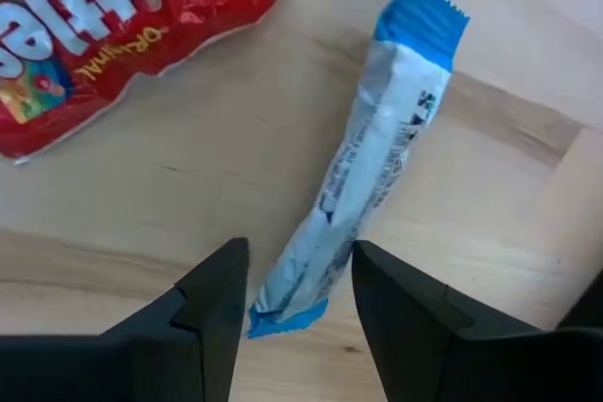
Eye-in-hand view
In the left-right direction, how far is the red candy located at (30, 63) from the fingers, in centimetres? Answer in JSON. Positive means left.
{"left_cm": 5.8}
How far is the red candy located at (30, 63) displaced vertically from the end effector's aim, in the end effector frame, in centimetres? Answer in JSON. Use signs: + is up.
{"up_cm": 5.6}
